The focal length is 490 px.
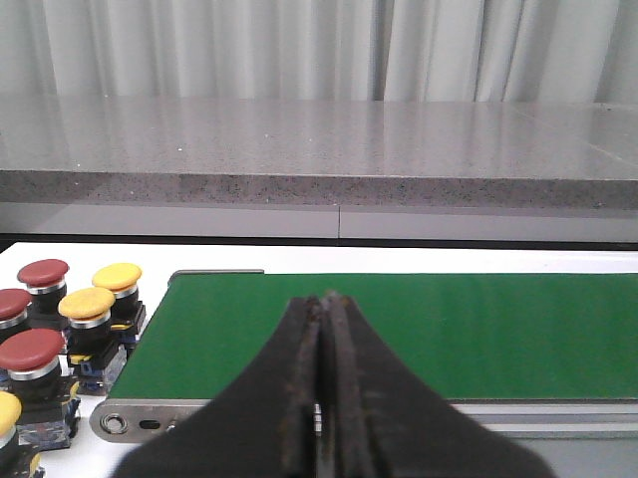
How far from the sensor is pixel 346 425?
72 mm

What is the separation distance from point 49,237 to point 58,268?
0.869 feet

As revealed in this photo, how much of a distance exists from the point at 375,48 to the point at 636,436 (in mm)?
897

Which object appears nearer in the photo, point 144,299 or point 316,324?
point 316,324

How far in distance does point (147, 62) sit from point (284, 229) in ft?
2.046

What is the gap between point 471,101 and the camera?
1.090 m

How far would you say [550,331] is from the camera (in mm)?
339

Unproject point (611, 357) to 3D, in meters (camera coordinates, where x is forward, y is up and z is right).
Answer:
(0.313, -0.089, 0.185)

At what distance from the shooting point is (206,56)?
1.023 m

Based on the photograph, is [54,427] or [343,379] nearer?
[343,379]

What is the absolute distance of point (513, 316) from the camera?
356mm

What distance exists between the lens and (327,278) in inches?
16.06

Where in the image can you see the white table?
(60,254)

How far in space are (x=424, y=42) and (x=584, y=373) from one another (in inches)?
33.80

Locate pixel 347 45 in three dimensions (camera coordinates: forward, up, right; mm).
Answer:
(1019, 357, 57)

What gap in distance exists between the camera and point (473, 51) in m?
1.015

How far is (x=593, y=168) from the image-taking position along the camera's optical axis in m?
0.612
